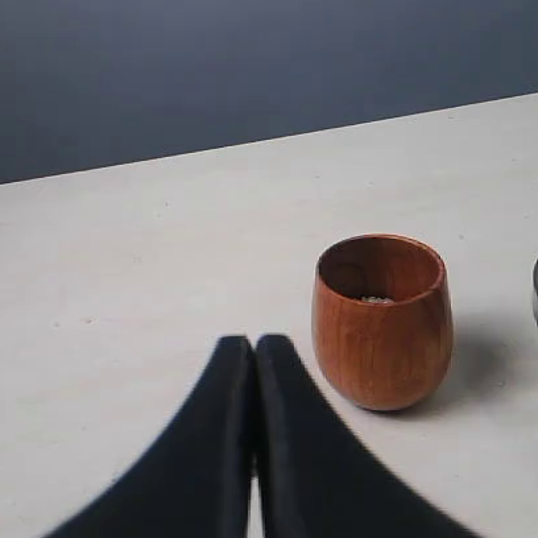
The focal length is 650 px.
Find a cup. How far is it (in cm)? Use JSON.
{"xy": [396, 321], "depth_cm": 31.6}
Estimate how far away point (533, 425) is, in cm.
34.2
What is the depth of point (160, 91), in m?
0.945
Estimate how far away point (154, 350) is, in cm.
42.9
